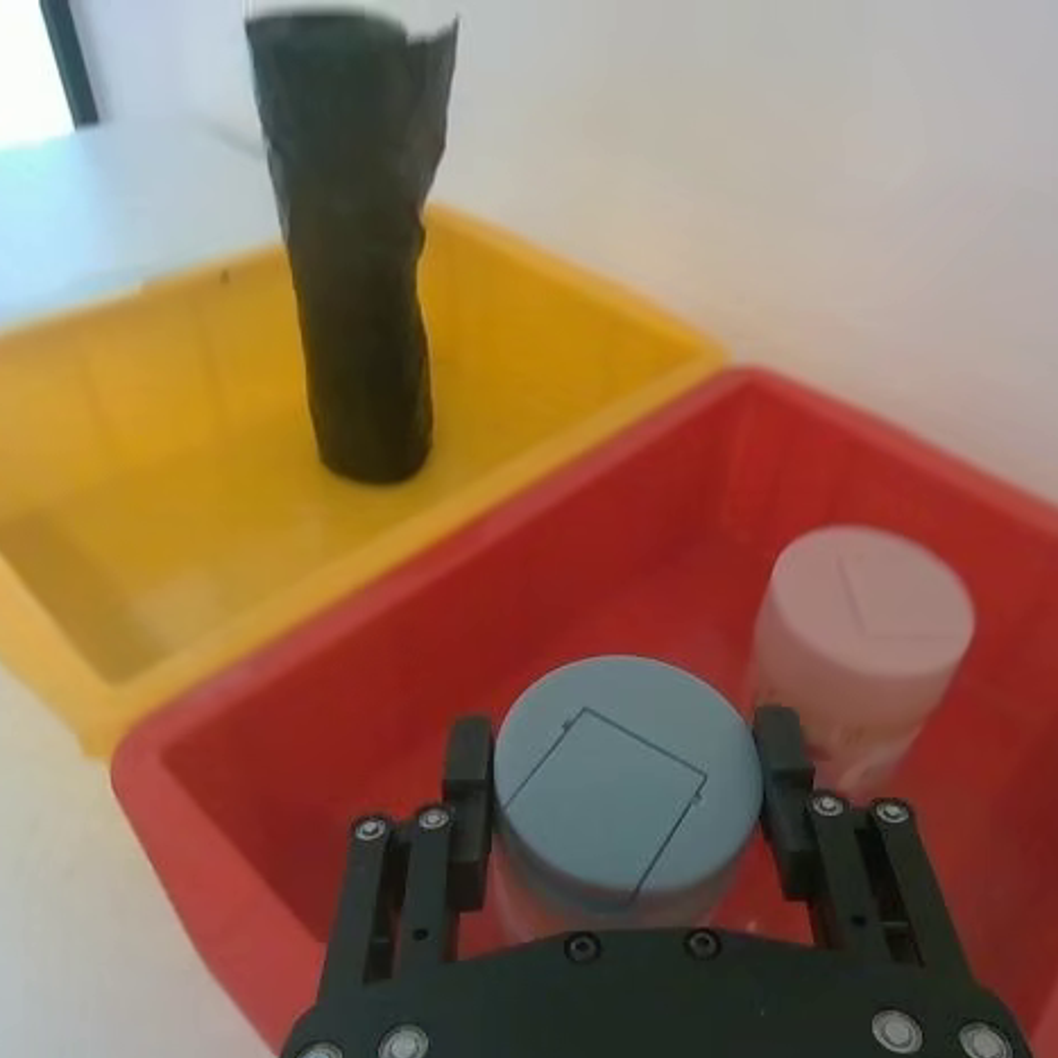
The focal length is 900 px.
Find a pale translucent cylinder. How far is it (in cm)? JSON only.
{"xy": [866, 626], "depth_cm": 21.3}
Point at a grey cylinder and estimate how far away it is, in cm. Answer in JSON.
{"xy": [606, 782], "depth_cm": 16.5}
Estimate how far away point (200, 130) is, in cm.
62.8
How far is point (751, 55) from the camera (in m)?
0.344
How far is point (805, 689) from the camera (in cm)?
21.6
